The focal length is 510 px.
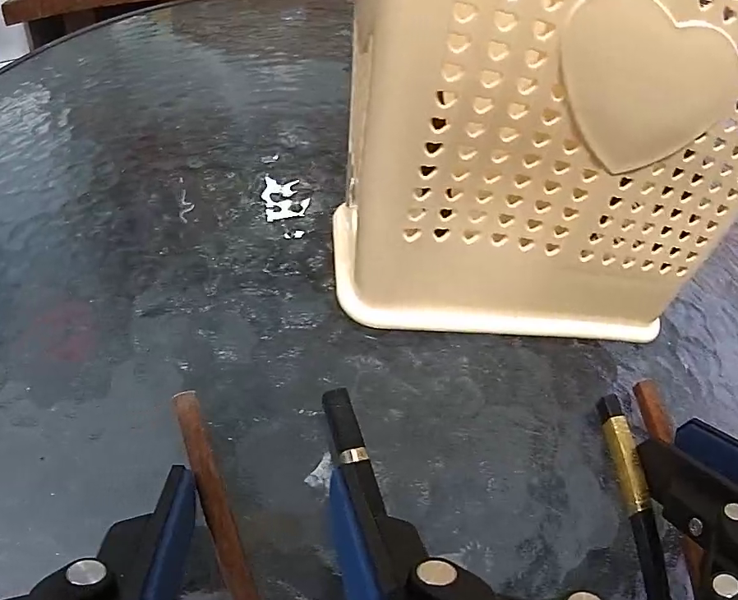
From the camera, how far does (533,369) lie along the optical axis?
6.53 inches

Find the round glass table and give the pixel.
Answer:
(20,290)

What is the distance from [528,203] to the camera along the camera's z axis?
0.430ft

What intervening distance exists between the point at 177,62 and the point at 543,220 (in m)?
0.276

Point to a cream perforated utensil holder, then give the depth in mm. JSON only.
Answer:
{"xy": [579, 126], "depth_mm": 110}

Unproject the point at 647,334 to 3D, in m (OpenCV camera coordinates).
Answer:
(0.113, 0.011, 0.180)

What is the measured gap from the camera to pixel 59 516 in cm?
10.7

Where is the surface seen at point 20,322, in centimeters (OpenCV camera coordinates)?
(-12.0, 0.6, 14.5)

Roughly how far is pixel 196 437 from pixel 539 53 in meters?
0.129

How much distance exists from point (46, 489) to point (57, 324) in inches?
2.40

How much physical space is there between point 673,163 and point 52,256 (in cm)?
21.4

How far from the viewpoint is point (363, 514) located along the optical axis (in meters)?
0.091

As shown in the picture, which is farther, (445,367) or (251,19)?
(251,19)

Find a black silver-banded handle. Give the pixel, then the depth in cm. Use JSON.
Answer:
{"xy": [349, 438], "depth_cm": 13.4}

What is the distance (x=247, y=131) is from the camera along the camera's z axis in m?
0.241

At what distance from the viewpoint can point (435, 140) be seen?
0.114m

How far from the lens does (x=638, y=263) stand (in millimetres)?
151

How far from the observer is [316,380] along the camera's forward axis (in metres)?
0.150

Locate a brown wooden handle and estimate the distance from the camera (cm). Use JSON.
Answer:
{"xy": [234, 553], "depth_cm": 10.9}

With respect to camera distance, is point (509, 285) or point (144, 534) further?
point (509, 285)
